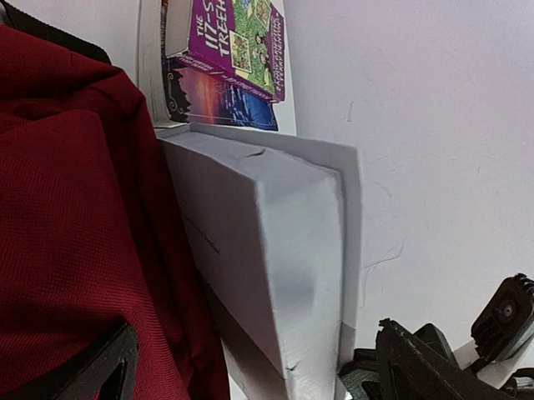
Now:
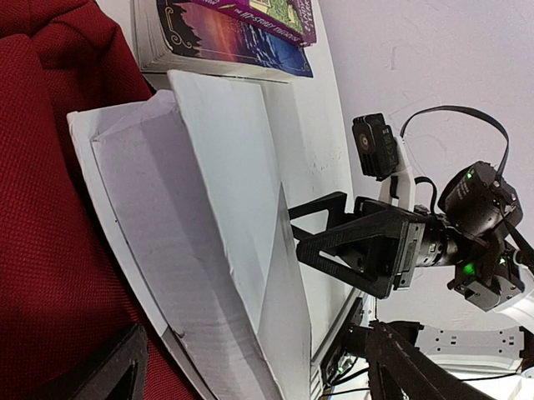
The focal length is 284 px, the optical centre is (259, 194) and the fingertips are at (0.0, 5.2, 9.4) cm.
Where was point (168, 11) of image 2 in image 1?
[170, 77]
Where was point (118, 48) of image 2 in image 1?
[142, 116]
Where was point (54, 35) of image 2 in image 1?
[92, 101]
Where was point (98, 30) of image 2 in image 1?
[127, 99]
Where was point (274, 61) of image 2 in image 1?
[247, 118]
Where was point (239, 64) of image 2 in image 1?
[218, 125]
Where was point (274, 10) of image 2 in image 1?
[253, 75]
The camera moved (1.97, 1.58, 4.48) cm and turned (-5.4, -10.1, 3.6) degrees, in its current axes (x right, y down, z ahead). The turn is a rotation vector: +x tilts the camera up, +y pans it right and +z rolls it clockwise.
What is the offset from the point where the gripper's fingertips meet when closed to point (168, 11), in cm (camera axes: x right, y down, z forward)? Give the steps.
Same point in image 1: (170, 77)
Lens distortion: too large to triangulate
Depth ≈ 15.7 cm
Right of the camera ≈ -6.1 cm
Down from the camera ≈ -12.3 cm
Offset = (right, down, depth) - fingertips = (-6.1, -12.3, 15.7) - (0.0, 5.2, 9.4) = (-6.1, -17.5, 6.3) cm
If I closed now, would that point be between the fingertips? no
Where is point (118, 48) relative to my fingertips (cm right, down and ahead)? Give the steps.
Same point in image 1: (142, 116)
Lens distortion: too large to triangulate
Depth ≈ 10.1 cm
Right of the camera ≈ -6.1 cm
Down from the camera ≈ -6.3 cm
Offset = (right, down, depth) - fingertips = (-6.1, -6.3, 10.1) - (0.0, 5.2, 9.4) = (-6.1, -11.5, 0.7) cm
If I closed now, would that point be between the fingertips? no
